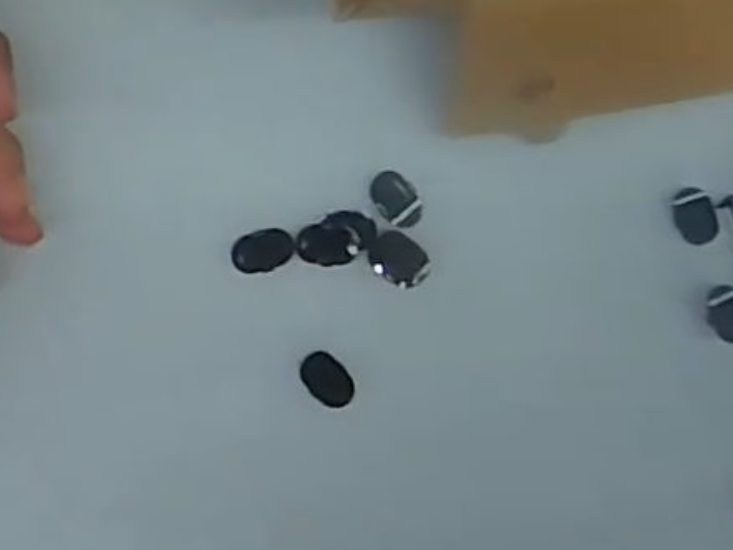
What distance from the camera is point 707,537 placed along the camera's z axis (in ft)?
1.215

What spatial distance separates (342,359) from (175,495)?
69 millimetres

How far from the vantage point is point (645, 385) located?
36.3 centimetres

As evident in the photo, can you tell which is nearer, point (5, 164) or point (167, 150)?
point (5, 164)

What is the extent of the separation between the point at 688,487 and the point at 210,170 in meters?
0.195

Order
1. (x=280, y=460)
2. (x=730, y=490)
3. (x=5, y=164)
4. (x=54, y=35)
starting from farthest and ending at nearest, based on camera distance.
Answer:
(x=730, y=490), (x=280, y=460), (x=54, y=35), (x=5, y=164)

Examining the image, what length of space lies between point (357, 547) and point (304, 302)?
82 mm

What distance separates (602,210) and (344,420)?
11.0 centimetres

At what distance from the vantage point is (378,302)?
33.2cm

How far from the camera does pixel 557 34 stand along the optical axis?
406 mm

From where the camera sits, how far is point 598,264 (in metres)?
0.353

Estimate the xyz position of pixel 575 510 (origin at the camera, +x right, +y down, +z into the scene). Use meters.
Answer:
(0.069, 0.077, 0.361)

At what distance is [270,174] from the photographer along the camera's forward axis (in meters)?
0.321

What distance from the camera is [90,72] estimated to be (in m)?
0.306

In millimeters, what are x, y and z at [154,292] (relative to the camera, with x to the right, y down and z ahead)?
(-68, 5, 319)

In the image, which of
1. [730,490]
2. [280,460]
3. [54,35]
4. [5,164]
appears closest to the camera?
[5,164]

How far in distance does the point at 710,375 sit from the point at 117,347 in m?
0.199

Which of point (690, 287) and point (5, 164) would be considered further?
point (690, 287)

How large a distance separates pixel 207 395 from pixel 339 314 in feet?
0.163

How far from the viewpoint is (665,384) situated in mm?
363

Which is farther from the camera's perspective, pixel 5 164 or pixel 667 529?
pixel 667 529

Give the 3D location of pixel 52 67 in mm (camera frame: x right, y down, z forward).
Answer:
(-98, -64, 303)

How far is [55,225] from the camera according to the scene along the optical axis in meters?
0.313
